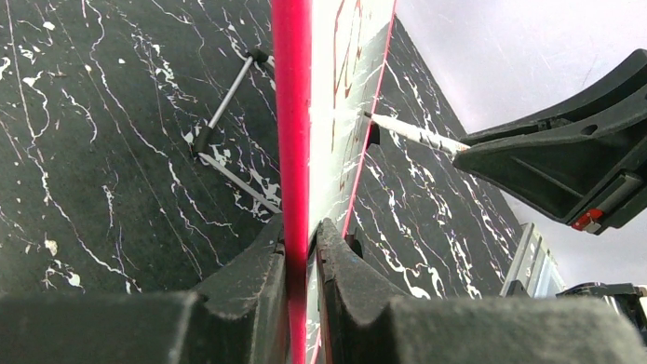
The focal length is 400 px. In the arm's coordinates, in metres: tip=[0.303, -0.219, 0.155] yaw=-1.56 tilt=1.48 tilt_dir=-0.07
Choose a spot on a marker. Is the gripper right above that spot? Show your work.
Marker: pixel (412, 133)
Spot straight below the gripper: (146, 304)
Offset right in the image ≈ 0.111 m
Offset up in the image ≈ 0.111 m
Image right, in the arm's axes = (cos(yaw), sin(yaw)) = (cos(-1.56), sin(-1.56)) = (0.011, -1.000)
Image up, in the arm's axes = (-sin(yaw), cos(yaw)) = (1.000, 0.011)
Move = offset right × image right + offset up × image up = 0.111 × (0.011, -1.000) + 0.111 × (1.000, 0.011) = (0.112, -0.110) m
Target = tip + move = (0.303, -0.219) + (0.112, -0.110) = (0.415, -0.329) m
Length of the move = √(0.112² + (-0.110)²) = 0.157 m
Lined up (within 0.02 m)? 0.157 ≥ 0.02, so no
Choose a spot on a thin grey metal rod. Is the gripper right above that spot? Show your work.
Thin grey metal rod: pixel (248, 60)
Spot straight below the gripper: (146, 304)
Offset right in the image ≈ 0.042 m
Offset up in the image ≈ 0.235 m
Image right, in the arm's axes = (cos(yaw), sin(yaw)) = (cos(-1.56), sin(-1.56)) = (0.011, -1.000)
Image up, in the arm's axes = (-sin(yaw), cos(yaw)) = (1.000, 0.011)
Move = offset right × image right + offset up × image up = 0.042 × (0.011, -1.000) + 0.235 × (1.000, 0.011) = (0.235, -0.039) m
Target = tip + move = (0.303, -0.219) + (0.235, -0.039) = (0.538, -0.258) m
Length of the move = √(0.235² + (-0.039)²) = 0.238 m
Lined up (within 0.02 m)? 0.238 ≥ 0.02, so no
